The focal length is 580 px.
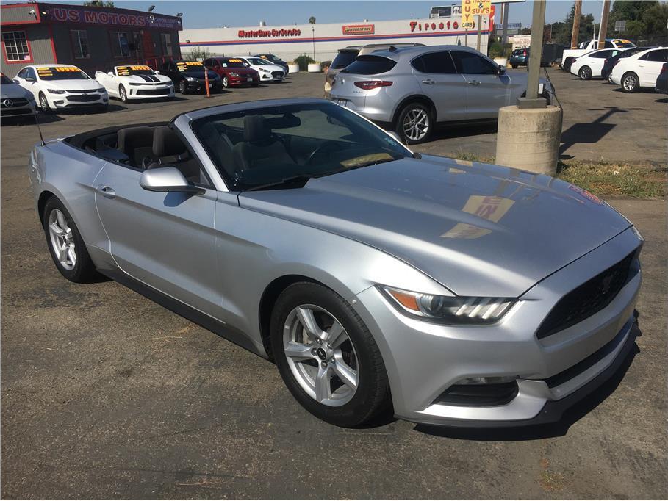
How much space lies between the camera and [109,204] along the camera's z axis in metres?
4.10

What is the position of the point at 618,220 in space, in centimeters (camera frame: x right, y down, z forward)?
(153, -16, 312)

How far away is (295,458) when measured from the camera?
2.73m

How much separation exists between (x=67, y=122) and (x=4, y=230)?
1351cm

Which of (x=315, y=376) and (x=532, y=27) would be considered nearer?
(x=315, y=376)

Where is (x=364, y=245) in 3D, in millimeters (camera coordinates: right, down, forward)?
(136, -22, 2625)

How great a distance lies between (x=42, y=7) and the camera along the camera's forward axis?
102 ft

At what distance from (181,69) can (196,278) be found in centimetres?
2845

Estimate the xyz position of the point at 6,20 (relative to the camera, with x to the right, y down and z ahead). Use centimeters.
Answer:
(-1786, -1255, 3160)

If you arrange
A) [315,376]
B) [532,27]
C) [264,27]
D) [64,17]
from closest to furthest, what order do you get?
1. [315,376]
2. [532,27]
3. [64,17]
4. [264,27]

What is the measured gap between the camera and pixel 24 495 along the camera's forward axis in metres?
2.59

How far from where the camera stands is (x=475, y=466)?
2.63 meters

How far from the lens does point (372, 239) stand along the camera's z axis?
267cm

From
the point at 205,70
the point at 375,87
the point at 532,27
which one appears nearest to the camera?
the point at 532,27

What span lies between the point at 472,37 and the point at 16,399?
65896mm

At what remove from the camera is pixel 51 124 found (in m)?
18.2

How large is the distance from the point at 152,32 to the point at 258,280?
43.6m

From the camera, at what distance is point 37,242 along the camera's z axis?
20.6ft

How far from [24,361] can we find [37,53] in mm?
35084

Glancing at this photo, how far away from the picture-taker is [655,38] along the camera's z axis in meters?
56.8

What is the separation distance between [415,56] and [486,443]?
9.59 meters

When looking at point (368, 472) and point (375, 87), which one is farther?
point (375, 87)

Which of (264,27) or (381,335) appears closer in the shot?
(381,335)
